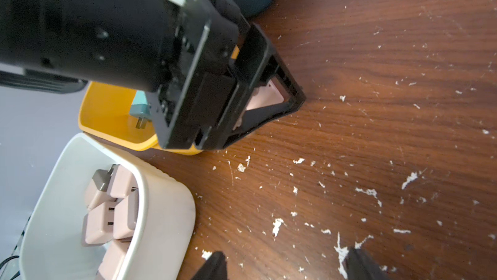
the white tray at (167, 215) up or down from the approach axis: Down
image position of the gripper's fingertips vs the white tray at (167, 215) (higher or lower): Lower
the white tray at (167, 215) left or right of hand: Left
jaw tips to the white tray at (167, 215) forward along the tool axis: 7.8cm
